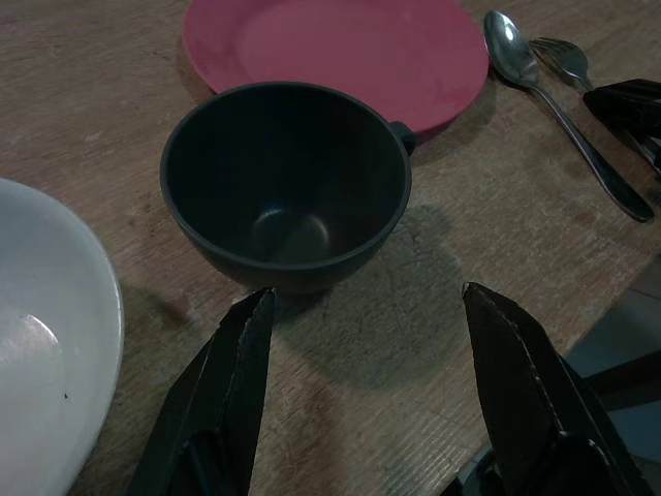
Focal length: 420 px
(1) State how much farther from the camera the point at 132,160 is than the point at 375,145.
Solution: approx. 4.9 centimetres
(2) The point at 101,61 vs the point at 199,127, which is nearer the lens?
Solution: the point at 199,127
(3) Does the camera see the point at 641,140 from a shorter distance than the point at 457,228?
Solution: no
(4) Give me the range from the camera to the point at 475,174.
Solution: approx. 26.3 centimetres
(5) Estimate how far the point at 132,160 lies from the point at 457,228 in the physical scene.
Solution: approx. 19.1 centimetres
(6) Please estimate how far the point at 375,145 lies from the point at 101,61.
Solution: approx. 21.2 centimetres
